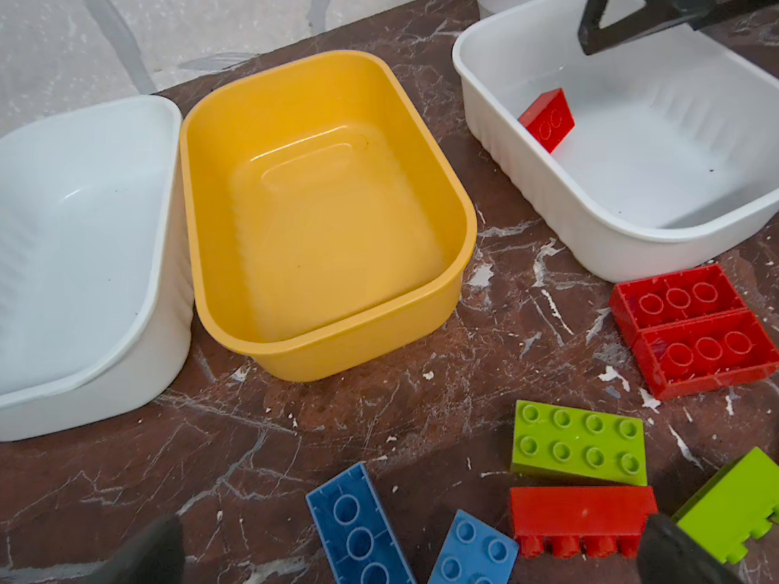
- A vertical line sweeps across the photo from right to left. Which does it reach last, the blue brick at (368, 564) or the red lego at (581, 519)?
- The blue brick.
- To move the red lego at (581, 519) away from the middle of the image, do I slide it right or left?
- Right.
